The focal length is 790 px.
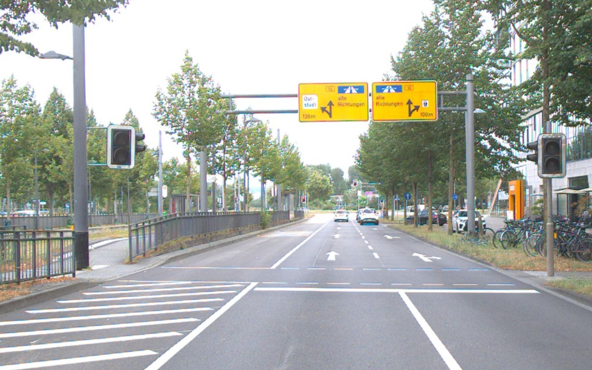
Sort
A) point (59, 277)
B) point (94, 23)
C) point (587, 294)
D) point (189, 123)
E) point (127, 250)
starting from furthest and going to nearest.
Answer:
point (189, 123) → point (127, 250) → point (59, 277) → point (587, 294) → point (94, 23)

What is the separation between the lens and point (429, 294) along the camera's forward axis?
14261mm

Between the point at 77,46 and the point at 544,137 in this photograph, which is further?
the point at 77,46

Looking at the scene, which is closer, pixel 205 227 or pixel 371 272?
pixel 371 272

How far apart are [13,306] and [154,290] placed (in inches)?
135

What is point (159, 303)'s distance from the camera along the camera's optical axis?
1296 centimetres

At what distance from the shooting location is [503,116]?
41576mm

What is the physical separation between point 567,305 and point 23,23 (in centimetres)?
1097

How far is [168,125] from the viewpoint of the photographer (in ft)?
106

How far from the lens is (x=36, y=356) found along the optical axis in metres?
8.37

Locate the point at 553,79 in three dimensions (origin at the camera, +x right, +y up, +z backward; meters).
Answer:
(7.81, 3.06, -23.74)

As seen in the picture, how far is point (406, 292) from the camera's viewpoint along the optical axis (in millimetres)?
14755

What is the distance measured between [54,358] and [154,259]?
14.0 m

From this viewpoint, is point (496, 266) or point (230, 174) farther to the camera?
point (230, 174)

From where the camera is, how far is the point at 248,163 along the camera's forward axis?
52.3 m

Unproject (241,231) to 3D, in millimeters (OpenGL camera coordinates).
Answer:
(-2879, -2379, -42784)

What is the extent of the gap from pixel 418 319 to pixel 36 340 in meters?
5.00

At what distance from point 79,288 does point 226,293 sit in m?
2.72

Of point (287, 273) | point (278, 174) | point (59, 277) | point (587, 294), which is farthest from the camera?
point (278, 174)

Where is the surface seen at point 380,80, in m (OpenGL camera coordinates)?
(4.58, 5.43, -43.20)

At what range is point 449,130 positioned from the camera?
139 ft

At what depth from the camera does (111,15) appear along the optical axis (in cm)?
1152

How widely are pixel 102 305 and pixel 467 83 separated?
26821 mm
